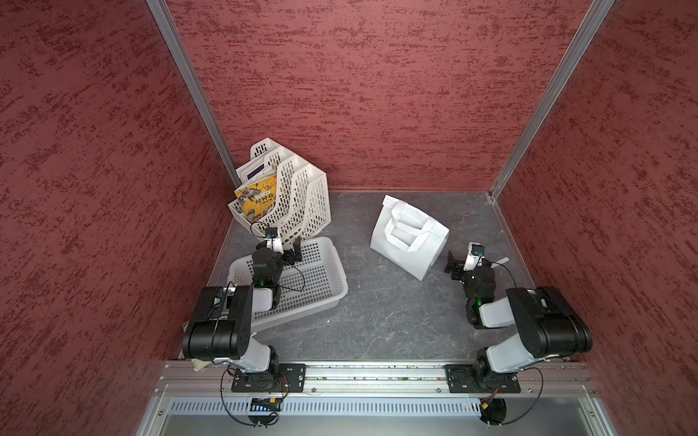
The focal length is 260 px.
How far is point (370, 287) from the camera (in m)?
0.94
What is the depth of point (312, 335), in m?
0.83
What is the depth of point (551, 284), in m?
0.92
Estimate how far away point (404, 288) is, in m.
0.94
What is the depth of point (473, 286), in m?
0.74
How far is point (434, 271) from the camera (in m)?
0.98
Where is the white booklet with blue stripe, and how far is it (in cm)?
(251, 174), 95.1 cm
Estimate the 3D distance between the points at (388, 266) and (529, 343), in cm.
55.1
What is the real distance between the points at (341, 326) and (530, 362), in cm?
51.6
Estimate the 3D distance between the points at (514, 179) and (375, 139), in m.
0.63
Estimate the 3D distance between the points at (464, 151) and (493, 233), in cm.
36.3
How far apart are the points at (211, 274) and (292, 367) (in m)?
0.50
